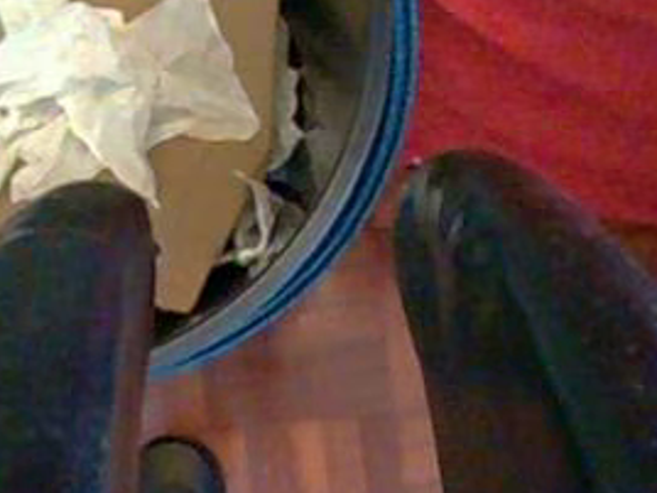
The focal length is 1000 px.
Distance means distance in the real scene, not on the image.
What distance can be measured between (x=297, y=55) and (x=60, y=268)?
473 mm

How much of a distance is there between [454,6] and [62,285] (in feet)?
1.263

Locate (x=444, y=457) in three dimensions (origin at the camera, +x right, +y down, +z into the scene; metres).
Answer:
(0.010, 0.018, 0.085)

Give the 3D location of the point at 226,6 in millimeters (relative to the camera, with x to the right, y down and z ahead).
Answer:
(-53, -121, 520)

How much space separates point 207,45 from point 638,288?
1.546 ft

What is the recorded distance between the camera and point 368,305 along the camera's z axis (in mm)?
671

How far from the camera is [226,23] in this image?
0.522 m

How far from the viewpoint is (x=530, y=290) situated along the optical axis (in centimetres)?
7.2

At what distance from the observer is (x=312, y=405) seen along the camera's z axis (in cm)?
66.4

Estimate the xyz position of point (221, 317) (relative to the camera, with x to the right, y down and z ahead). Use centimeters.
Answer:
(-4.6, 3.1, 42.3)

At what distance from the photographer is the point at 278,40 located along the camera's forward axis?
531mm

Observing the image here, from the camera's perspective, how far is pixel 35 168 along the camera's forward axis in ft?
1.716

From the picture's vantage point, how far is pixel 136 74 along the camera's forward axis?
20.63 inches

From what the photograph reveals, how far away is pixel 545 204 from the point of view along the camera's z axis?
81 mm

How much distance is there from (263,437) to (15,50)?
0.966 feet

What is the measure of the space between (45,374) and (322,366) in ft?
1.991

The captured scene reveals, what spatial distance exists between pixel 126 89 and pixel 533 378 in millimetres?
481

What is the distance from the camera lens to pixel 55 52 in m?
0.521
